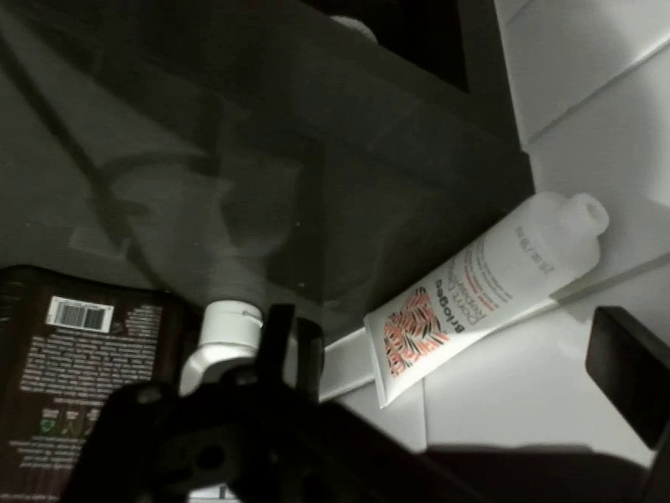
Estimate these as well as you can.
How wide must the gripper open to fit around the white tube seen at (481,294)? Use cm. 3.1 cm or so.
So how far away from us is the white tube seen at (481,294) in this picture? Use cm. Roughly 18.7 cm from the viewpoint.
